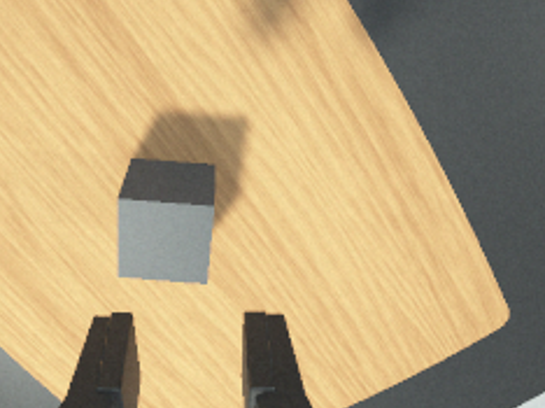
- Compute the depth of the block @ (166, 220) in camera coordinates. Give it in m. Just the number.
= 0.207
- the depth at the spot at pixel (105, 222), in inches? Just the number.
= 9.7
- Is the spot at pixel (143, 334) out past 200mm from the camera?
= Yes
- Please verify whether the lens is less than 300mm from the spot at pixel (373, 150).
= Yes
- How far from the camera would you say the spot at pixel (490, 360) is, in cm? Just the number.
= 31.0
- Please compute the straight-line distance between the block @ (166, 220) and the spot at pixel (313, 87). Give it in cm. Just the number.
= 7.8
